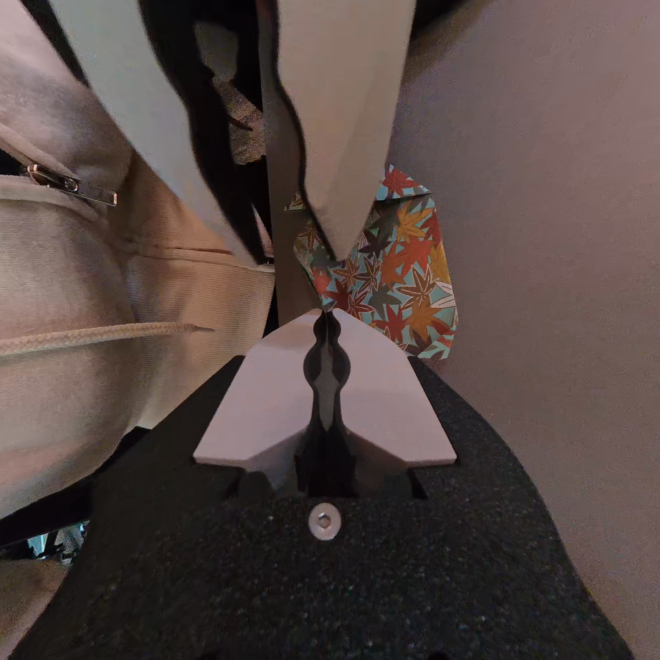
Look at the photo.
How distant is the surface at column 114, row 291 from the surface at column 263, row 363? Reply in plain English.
About 11.5 cm.
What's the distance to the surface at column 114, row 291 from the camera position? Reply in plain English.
The depth is 15.0 cm.
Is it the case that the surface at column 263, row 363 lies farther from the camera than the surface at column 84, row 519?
No
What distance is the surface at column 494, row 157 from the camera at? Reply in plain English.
It's 10.4 cm away.
